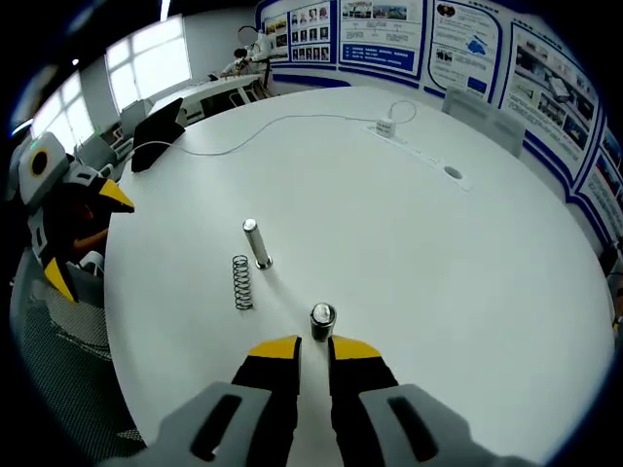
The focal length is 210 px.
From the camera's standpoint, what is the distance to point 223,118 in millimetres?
515

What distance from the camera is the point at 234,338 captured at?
0.498ft

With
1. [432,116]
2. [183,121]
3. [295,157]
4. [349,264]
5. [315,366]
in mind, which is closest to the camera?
[315,366]

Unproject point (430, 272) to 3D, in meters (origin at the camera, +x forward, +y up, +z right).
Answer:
(0.188, -0.034, 0.120)

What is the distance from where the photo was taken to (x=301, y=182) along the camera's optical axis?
0.910ft

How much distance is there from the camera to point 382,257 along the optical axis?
20.2 cm

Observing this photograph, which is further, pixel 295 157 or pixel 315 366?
pixel 295 157

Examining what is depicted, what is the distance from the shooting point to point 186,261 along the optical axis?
0.20 metres

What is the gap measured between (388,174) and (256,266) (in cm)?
23.4

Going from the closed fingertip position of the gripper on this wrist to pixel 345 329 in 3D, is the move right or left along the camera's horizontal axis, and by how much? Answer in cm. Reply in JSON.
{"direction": "right", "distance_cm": 2.0}

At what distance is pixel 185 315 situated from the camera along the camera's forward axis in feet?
0.53

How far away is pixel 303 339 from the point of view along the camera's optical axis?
6.03 inches

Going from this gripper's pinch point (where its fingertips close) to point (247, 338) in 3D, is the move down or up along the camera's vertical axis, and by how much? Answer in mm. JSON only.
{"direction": "down", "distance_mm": 20}

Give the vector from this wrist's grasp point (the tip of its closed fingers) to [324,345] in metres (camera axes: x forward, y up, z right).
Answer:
(0.024, -0.023, 0.003)

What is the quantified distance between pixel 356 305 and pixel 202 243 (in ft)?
0.59

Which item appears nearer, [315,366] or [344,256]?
[315,366]

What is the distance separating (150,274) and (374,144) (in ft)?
1.39

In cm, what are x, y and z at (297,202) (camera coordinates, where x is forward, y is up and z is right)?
(25.1, 4.7, -2.2)

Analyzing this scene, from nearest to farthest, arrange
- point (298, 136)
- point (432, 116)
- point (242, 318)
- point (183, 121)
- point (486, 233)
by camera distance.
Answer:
1. point (242, 318)
2. point (486, 233)
3. point (298, 136)
4. point (432, 116)
5. point (183, 121)

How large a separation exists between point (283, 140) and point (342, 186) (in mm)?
183

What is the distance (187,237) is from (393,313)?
0.24 m

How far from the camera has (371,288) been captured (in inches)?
7.11

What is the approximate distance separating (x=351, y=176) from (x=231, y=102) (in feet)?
7.73

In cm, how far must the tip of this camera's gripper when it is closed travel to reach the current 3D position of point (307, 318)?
4.1

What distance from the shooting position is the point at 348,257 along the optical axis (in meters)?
0.20

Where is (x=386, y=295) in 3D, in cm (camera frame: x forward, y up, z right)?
(17.6, -5.0, 6.5)

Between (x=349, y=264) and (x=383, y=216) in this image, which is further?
(x=383, y=216)
